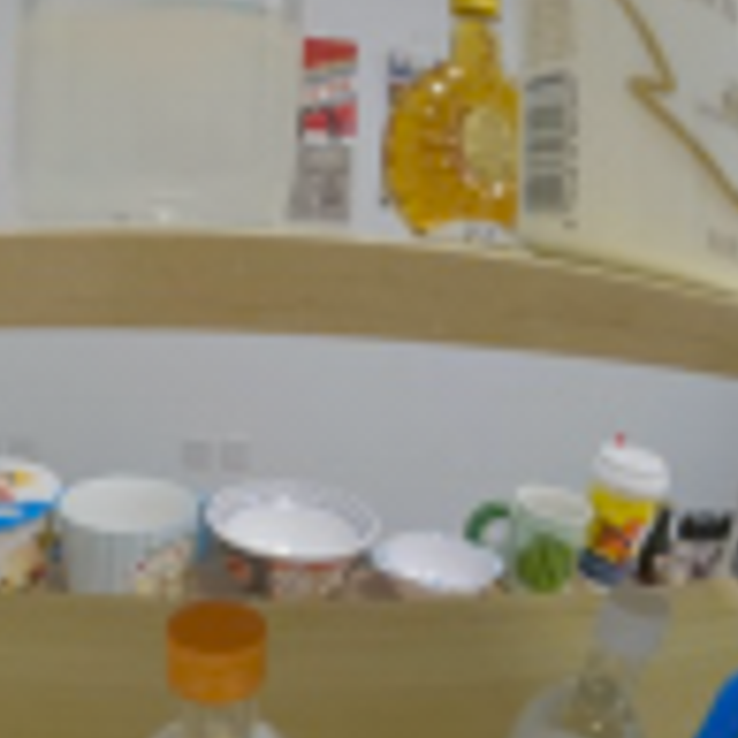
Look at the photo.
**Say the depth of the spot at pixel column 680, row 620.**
32.5cm

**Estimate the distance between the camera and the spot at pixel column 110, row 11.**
7.7cm

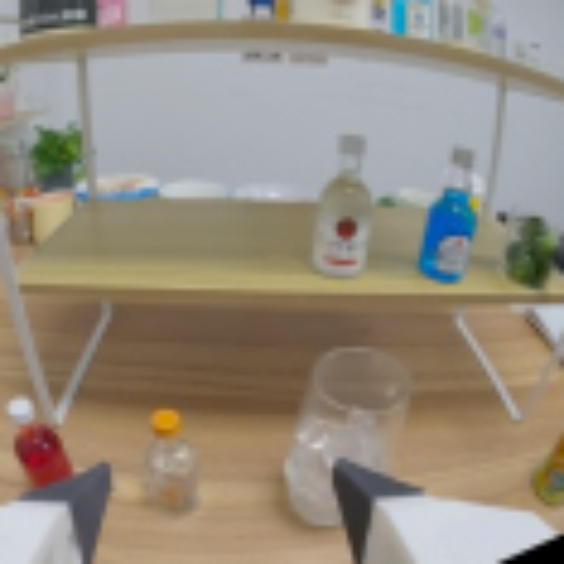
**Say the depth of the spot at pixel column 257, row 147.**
200.9cm

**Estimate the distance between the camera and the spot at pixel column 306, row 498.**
26.1cm

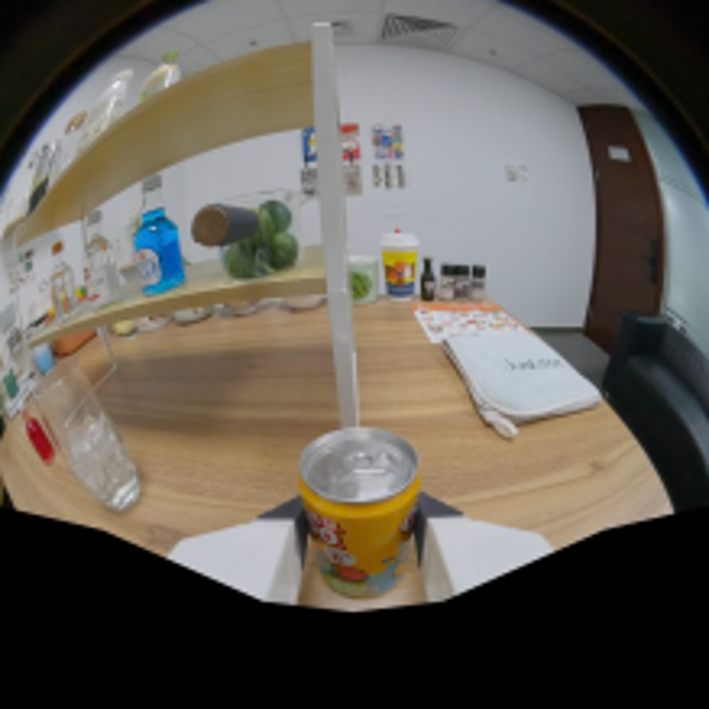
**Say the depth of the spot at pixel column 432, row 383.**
33.4cm

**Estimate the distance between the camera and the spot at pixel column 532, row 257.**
188.7cm

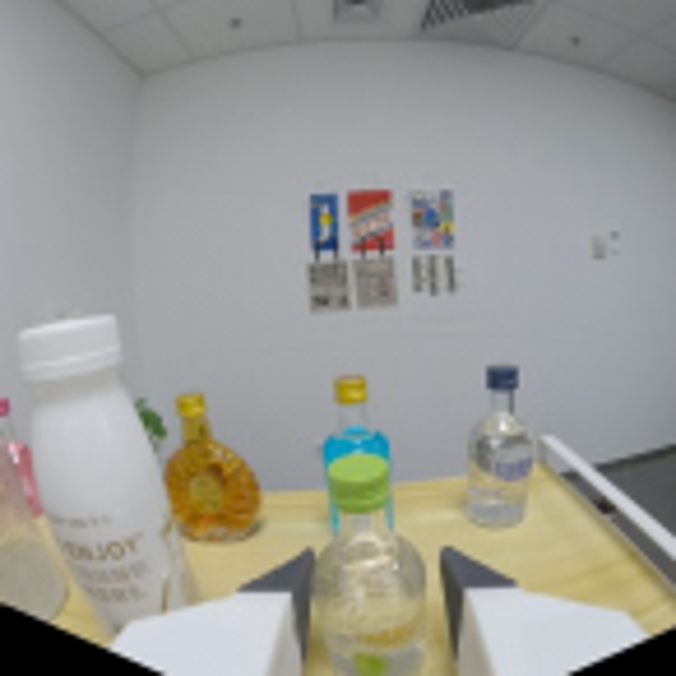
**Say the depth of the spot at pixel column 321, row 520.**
25.1cm

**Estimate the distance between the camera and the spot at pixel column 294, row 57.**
175.7cm

